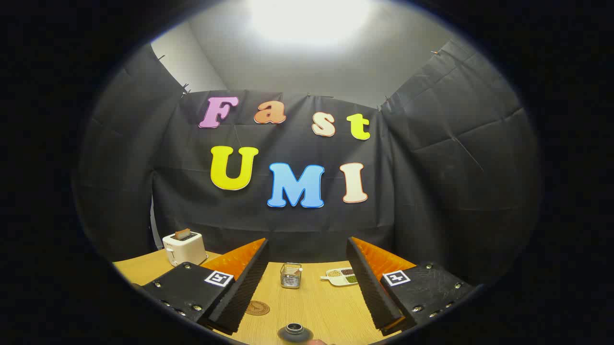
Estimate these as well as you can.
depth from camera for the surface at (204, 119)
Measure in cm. Around 99.1 centimetres.
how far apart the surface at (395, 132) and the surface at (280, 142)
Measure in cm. Around 84.7 centimetres.
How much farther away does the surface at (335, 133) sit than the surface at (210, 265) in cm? Around 100.6 centimetres.
